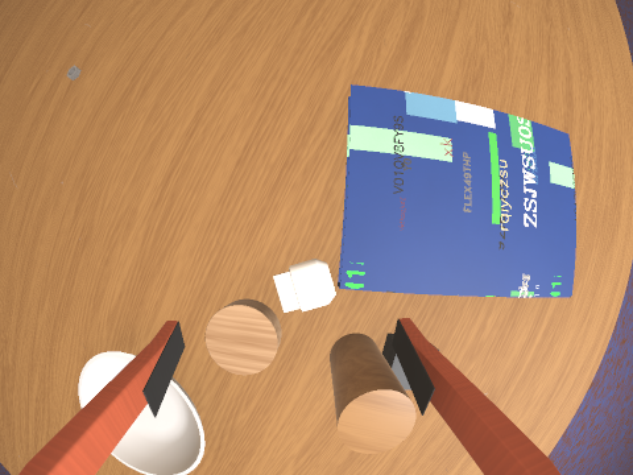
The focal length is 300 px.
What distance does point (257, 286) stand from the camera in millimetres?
188

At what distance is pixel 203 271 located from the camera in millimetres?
188

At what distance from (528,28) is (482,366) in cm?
31.3

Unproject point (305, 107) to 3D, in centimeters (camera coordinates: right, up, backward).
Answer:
(-0.6, 8.9, -19.3)

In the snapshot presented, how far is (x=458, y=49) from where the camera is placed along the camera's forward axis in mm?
196

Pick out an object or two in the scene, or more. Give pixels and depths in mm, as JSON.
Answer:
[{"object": "bowl", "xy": [150, 436], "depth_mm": 178}, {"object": "plug", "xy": [305, 286], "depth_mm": 174}, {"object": "book", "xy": [455, 199], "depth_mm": 174}, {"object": "nut", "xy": [74, 73], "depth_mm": 187}, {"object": "cylinder", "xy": [368, 397], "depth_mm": 105}]

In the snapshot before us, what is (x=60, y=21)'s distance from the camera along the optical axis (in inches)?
7.78

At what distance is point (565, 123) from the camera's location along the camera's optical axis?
0.639 ft

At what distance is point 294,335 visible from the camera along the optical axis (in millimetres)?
187

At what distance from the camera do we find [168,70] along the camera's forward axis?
19.4 centimetres

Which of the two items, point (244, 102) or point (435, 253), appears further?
point (244, 102)

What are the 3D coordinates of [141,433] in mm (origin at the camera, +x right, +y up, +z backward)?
(-136, -160, -177)

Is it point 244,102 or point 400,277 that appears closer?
point 400,277

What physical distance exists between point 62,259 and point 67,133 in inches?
4.49

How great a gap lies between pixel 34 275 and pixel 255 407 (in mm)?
231

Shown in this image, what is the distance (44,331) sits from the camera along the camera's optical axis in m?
0.18

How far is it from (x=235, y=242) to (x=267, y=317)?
0.178ft

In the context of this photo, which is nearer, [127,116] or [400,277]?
[400,277]
